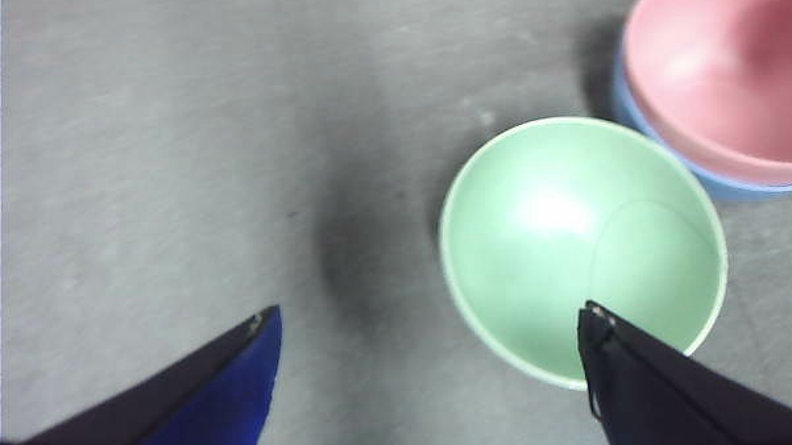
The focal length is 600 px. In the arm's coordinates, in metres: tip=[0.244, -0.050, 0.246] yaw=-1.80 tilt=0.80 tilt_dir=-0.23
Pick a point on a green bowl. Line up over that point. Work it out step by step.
Green bowl: pixel (580, 248)
Spot straight below the gripper: (433, 424)
Offset right in the picture ≈ 0.096 m
Offset up in the picture ≈ 0.104 m
Picture right, in the arm's axes = (cos(yaw), sin(yaw)) = (cos(-1.80), sin(-1.80)) = (-0.227, -0.974)
Picture up, in the arm's axes = (-sin(yaw), cos(yaw)) = (0.974, -0.227)
Move = offset right * picture right + offset up * picture up = 0.096 * (-0.227, -0.974) + 0.104 * (0.974, -0.227) = (0.080, -0.117) m
New position = tip + move = (0.244, -0.050) + (0.080, -0.117) = (0.324, -0.167) m
Length of the move = sqrt(0.080^2 + (-0.117)^2) = 0.142 m
Lined up before moving (within 0.02 m)? 0.142 >= 0.02, so no
